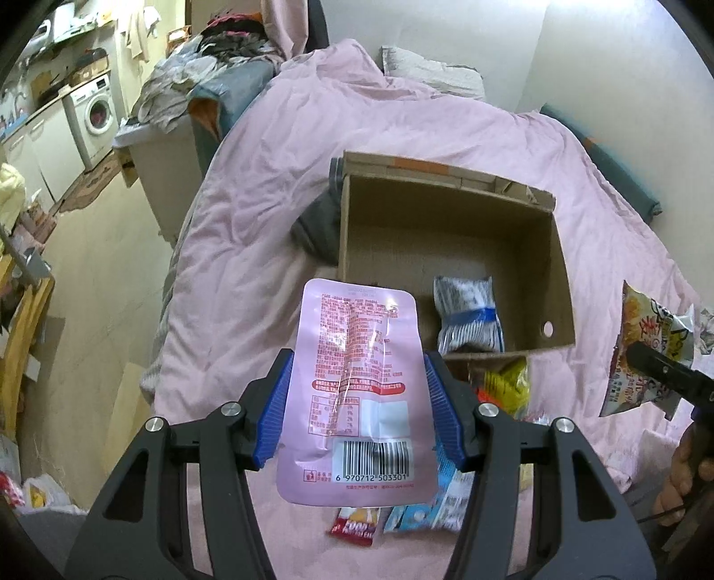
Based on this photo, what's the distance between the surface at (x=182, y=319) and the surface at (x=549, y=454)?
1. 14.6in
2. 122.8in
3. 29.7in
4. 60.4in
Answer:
1. 14.6in
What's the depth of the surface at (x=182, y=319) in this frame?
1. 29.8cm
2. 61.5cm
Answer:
1. 29.8cm
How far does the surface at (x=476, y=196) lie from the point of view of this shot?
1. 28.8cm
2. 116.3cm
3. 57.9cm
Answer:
1. 28.8cm
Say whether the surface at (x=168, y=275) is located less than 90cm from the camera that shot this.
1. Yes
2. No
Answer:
1. Yes
